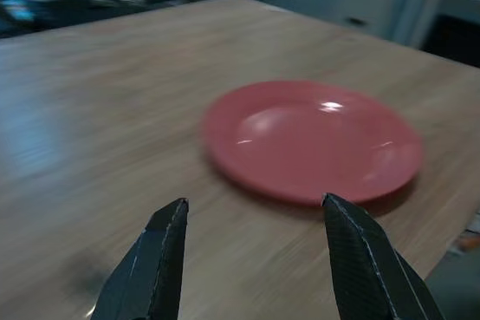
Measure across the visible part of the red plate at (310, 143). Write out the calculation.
Actual size ≈ 20.1 cm
Edges: (205, 143), (420, 143)
Apparent size = 420 − 205 = 215 px
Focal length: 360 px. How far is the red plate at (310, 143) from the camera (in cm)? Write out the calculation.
Depth = focal length × actual size / apparent size = 360 × 20.1 / 215 = 33.7 cm
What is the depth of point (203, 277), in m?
0.23
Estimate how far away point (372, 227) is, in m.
0.08
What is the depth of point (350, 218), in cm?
8.8
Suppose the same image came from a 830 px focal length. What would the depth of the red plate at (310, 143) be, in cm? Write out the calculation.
Depth = focal length × actual size / apparent size = 830 × 20.1 / 215 = 77.6 cm
